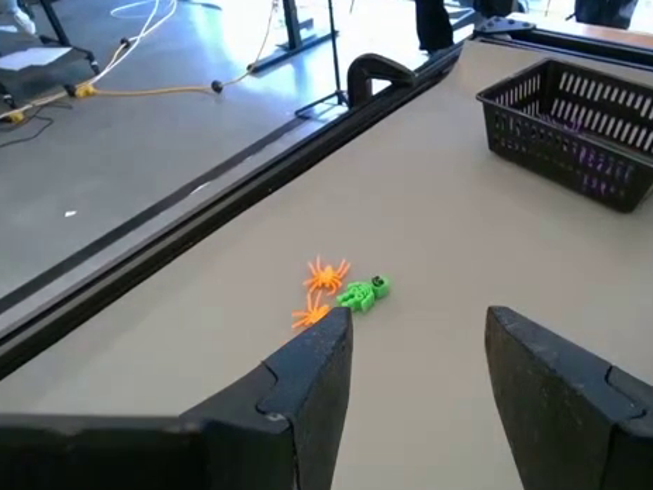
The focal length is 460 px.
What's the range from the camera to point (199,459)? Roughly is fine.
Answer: About 4 centimeters.
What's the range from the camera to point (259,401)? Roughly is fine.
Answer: About 6 centimeters.
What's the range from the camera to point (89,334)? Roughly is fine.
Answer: About 29 centimeters.
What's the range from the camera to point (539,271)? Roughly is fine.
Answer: About 29 centimeters.
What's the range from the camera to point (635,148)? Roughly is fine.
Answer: About 37 centimeters.
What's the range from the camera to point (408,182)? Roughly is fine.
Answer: About 37 centimeters.
